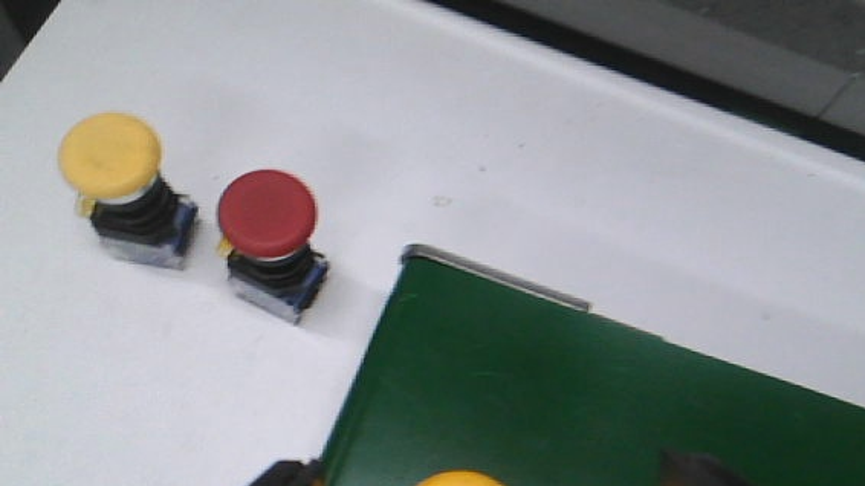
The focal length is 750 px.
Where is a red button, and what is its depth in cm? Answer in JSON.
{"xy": [266, 210], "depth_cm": 29.6}
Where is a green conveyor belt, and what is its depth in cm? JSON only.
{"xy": [497, 381], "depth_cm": 28.9}
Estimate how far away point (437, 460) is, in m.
0.28
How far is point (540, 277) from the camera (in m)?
0.38
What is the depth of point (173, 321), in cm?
35.3
